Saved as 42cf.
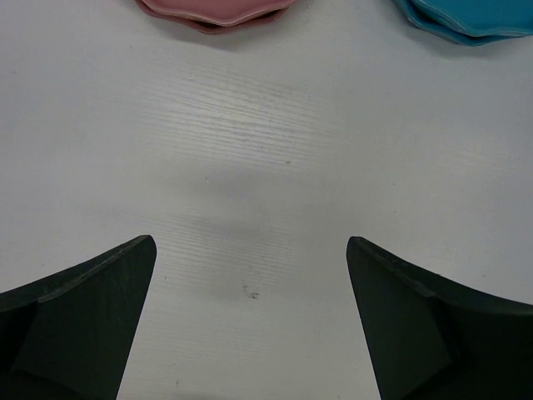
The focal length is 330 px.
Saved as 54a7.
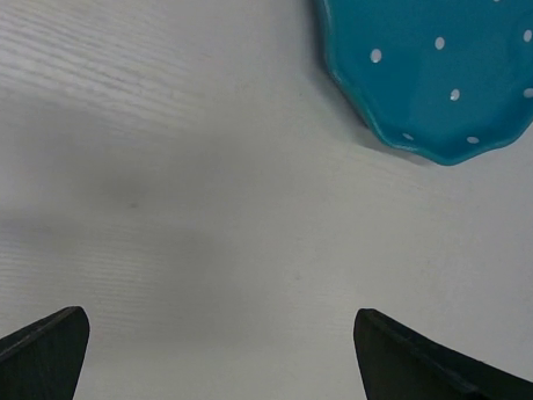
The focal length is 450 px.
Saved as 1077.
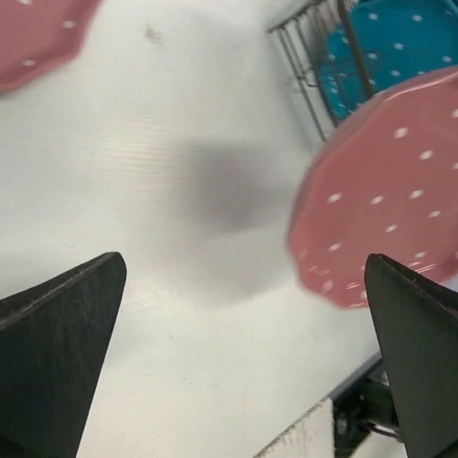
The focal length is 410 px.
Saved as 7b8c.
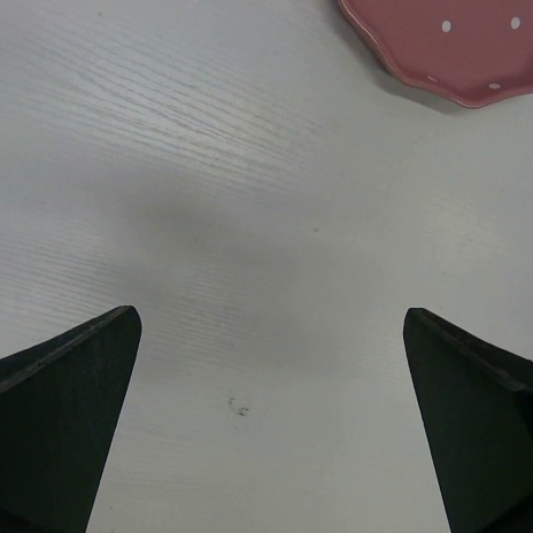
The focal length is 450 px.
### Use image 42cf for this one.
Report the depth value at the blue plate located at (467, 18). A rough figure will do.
About 256 millimeters.

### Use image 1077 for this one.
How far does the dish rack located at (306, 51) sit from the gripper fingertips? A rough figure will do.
About 441 millimeters.

